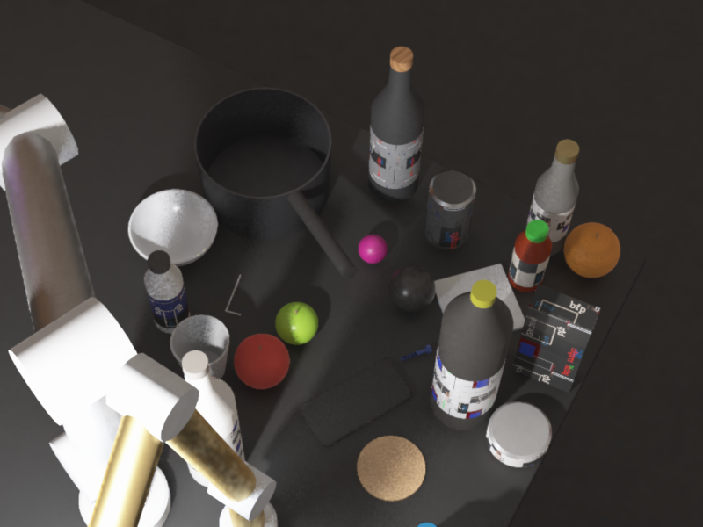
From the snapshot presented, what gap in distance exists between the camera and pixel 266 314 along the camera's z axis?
182.1 cm

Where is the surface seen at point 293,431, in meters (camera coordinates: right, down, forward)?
(-0.079, 0.230, 1.728)

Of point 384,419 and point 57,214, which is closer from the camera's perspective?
point 57,214

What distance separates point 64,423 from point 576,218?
1887mm

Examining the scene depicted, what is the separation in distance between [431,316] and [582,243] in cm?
24.0

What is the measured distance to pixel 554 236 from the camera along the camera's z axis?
1.829 m

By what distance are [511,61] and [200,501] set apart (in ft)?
6.235

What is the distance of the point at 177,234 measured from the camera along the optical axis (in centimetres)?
188.5

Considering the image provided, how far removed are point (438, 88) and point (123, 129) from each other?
1382mm

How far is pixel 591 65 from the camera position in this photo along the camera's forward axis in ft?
10.706

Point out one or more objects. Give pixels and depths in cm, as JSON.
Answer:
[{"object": "can", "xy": [518, 434], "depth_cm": 169.2}, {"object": "coaster", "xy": [391, 468], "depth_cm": 169.8}]

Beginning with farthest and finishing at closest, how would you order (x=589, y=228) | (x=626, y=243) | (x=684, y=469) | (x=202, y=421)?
(x=626, y=243) > (x=684, y=469) > (x=589, y=228) > (x=202, y=421)

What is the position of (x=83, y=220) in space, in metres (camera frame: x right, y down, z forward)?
(-0.403, -0.065, 1.901)

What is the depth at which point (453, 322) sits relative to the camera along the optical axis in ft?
5.026

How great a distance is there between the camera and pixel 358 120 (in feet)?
10.381

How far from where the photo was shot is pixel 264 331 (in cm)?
180.7

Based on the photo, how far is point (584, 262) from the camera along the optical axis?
1807 mm

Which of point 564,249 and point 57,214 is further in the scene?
point 564,249
